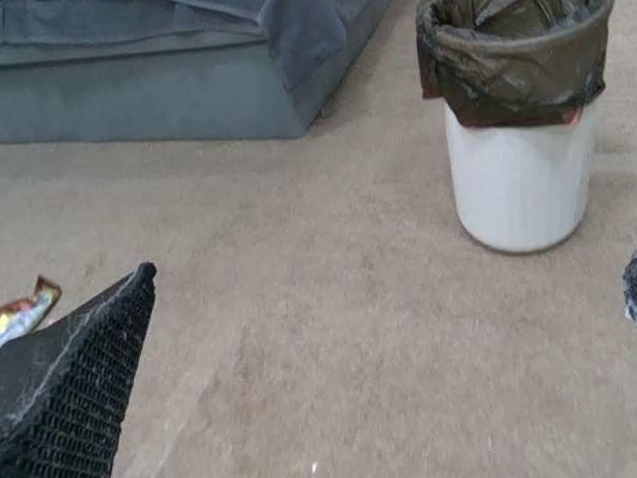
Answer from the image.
The surface at (403, 396) lies at roughly 707 mm from the camera.
The surface at (267, 184) lies at roughly 1083 mm from the camera.
The surface at (561, 112) lies at roughly 704 mm from the camera.
The surface at (8, 222) lies at roughly 1173 mm from the camera.
The surface at (391, 115) lies at roughly 1175 mm from the camera.
The surface at (476, 457) lies at roughly 615 mm from the camera.
The surface at (201, 203) sits 1071 mm from the camera.
Between the surface at (267, 184) and the surface at (201, 203), the distance is 121 mm.
